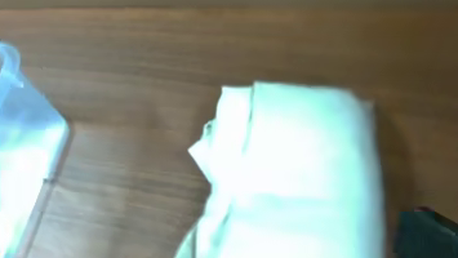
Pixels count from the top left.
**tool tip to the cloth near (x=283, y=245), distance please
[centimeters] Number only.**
23

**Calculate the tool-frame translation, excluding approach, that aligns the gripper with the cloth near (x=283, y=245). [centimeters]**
right: 6; down: 17

